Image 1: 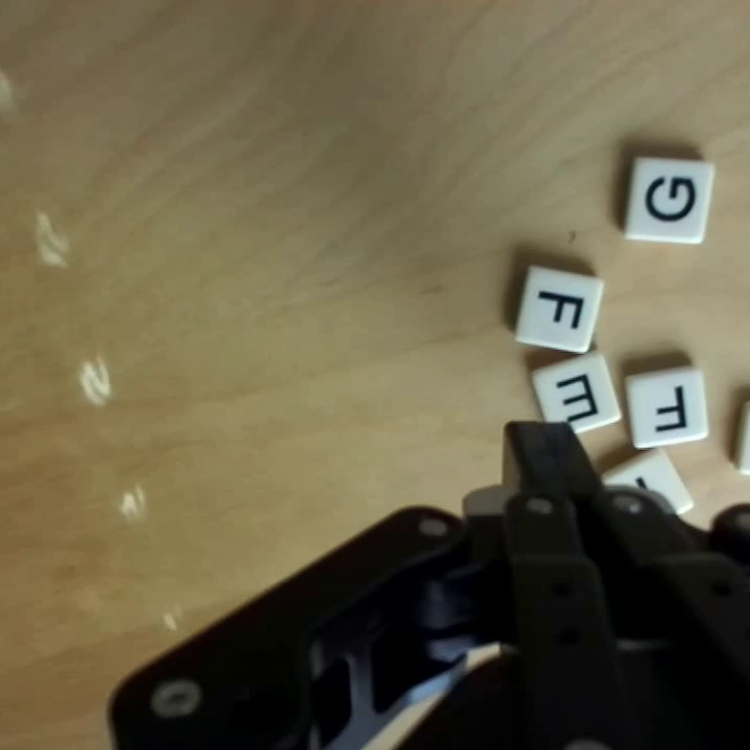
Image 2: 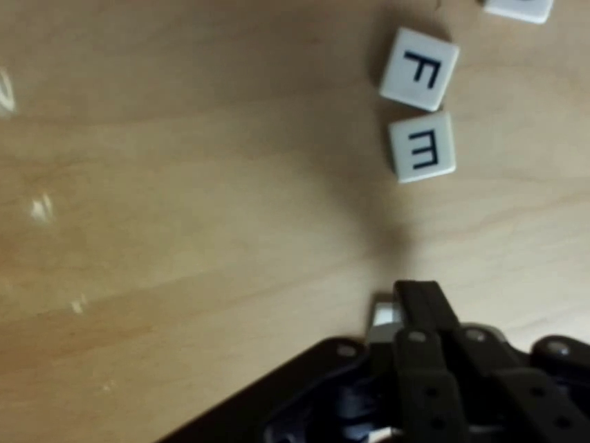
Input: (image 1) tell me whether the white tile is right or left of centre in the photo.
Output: right
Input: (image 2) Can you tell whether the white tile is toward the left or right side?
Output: right
